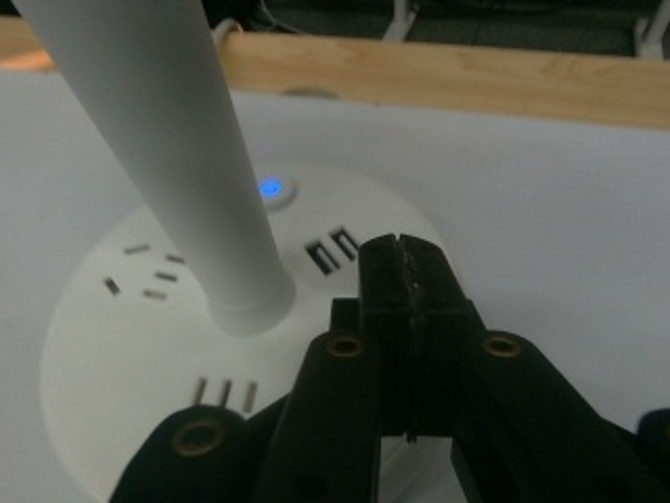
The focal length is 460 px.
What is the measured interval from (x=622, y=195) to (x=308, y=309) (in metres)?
0.140

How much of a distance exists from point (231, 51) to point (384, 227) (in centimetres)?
23.0

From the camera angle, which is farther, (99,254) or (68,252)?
(68,252)

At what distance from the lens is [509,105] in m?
0.250

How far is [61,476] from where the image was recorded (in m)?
0.132

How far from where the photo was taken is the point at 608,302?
15.0cm

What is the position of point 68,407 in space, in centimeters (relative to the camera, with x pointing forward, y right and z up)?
(11.2, -6.5, -3.8)

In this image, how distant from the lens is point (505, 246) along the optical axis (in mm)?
168

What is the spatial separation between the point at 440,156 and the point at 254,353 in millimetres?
127

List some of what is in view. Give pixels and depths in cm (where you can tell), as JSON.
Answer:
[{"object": "stem", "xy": [160, 158], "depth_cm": 7.4}, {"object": "blue light", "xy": [271, 189]}]

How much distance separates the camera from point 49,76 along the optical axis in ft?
0.883

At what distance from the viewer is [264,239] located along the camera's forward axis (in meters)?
0.103

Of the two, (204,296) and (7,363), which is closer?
(204,296)

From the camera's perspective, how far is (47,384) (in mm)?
117

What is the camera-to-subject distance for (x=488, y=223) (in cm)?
17.5

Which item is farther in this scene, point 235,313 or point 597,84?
point 597,84

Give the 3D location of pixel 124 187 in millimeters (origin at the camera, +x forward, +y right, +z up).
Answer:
(204, -93, 28)

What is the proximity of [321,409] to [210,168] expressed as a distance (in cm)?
4.5
